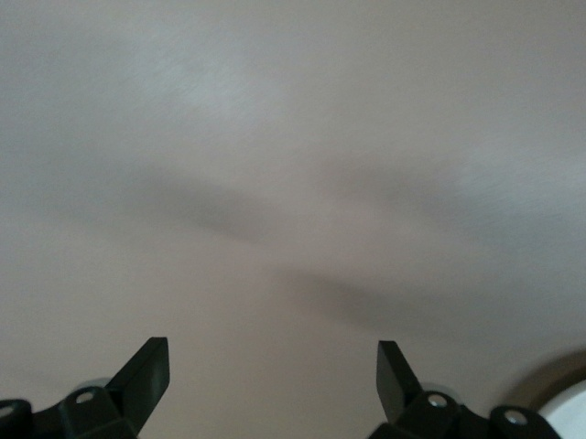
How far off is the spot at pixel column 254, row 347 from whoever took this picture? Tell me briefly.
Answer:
About 12.0 inches from the camera.
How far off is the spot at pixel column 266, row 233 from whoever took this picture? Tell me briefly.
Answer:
Close to 11.0 inches.
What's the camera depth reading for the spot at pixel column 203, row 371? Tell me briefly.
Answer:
Depth: 12.4 inches.
